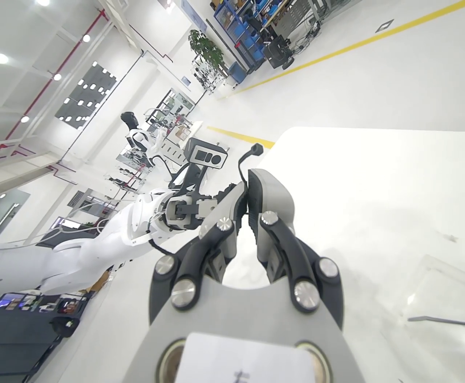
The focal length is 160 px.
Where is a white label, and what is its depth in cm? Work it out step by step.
Position in the image: (210, 358)
Edge pixels: (181, 357), (311, 357)
Span in the image = 311 − 181 = 130 px
True span ≈ 3.5 cm
Distance = focal length × true span ÷ span in the image = 160 × 3.5 ÷ 130 = 4.3 cm
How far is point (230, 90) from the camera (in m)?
5.14
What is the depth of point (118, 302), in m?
2.66
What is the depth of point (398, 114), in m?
1.12
